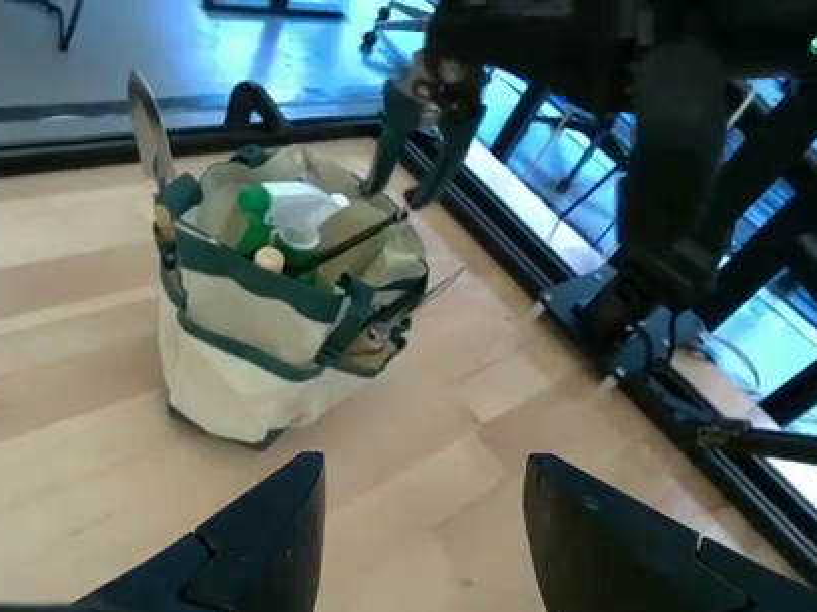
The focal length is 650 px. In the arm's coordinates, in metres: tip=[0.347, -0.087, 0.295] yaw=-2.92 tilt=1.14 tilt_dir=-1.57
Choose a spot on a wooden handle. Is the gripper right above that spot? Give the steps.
Wooden handle: pixel (269, 259)
Going straight down, the gripper lands: below the picture
Gap right in the picture ≈ -0.001 m
Gap up in the picture ≈ 0.225 m
Picture right, in the arm's axes = (cos(yaw), sin(yaw)) = (cos(-2.92), sin(-2.92)) = (-0.976, -0.220)
Picture up, in the arm's axes = (-sin(yaw), cos(yaw)) = (0.220, -0.976)
Move = gap right × picture right + gap up × picture up = -0.001 × (-0.976, -0.220) + 0.225 × (0.220, -0.976) = (0.050, -0.219) m
New position = tip + move = (0.347, -0.087) + (0.050, -0.219) = (0.397, -0.306) m
Distance to move = √(0.050² + (-0.219)²) = 0.225 m
Lined up (within 0.02 m)? 0.225 ≥ 0.02, so no
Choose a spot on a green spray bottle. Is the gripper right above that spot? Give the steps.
Green spray bottle: pixel (253, 207)
Going straight down, the gripper lands: below the picture
Gap right in the picture ≈ -0.015 m
Gap up in the picture ≈ 0.266 m
Picture right, in the arm's axes = (cos(yaw), sin(yaw)) = (cos(-2.92), sin(-2.92)) = (-0.976, -0.220)
Picture up, in the arm's axes = (-sin(yaw), cos(yaw)) = (0.220, -0.976)
Move = gap right × picture right + gap up × picture up = -0.015 × (-0.976, -0.220) + 0.266 × (0.220, -0.976) = (0.073, -0.256) m
New position = tip + move = (0.347, -0.087) + (0.073, -0.256) = (0.420, -0.343) m
Distance to move = √(0.073² + (-0.256)²) = 0.266 m
Lined up (within 0.02 m)? 0.266 ≥ 0.02, so no
